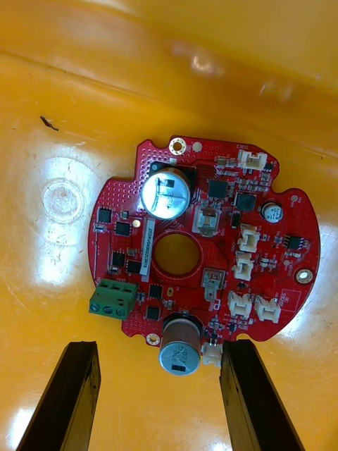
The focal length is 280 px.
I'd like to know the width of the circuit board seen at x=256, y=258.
Roughly 89 mm.
